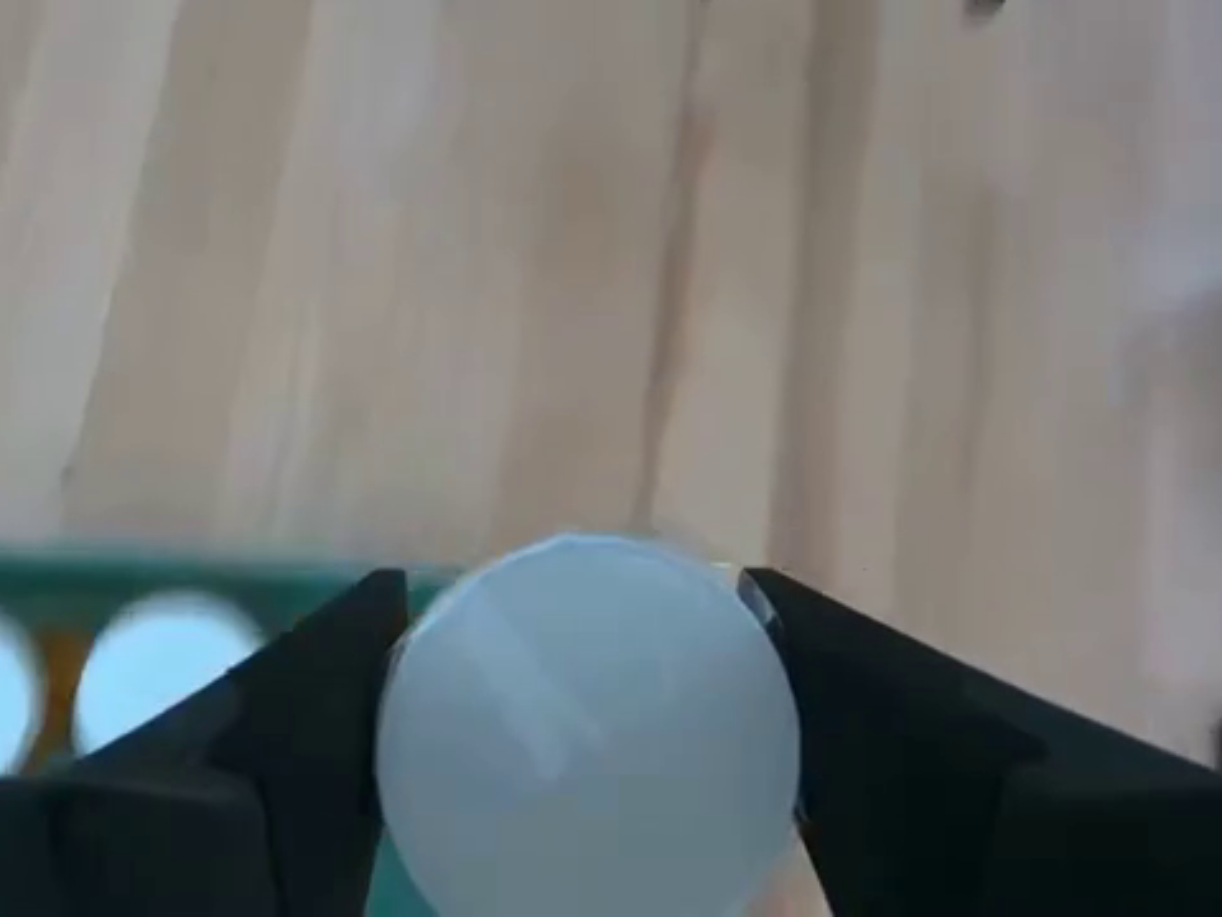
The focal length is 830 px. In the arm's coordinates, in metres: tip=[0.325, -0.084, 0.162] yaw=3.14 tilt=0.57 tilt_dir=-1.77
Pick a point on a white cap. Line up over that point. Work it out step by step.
White cap: pixel (591, 722)
Going straight down, the gripper lands at: (579, 610)
Gap right in the picture ≈ -0.004 m
Gap up in the picture ≈ -0.012 m
Picture right, in the arm's axes = (cos(yaw), sin(yaw)) = (cos(3.14), sin(3.14)) = (-1.000, 0.002)
Picture up, in the arm's axes = (-sin(yaw), cos(yaw)) = (-0.002, -1.000)
Move = gap right · picture right + gap up · picture up = -0.004 · (-1.000, 0.002) + (-0.012) · (-0.002, -1.000) = (0.004, 0.012) m
Goal = tip + move = (0.325, -0.084) + (0.004, 0.012) = (0.329, -0.072) m
Length of the move = √(0.004² + 0.012²) = 0.013 m
Lined up before moving (within 0.02 m)? 0.013 < 0.02, so yes
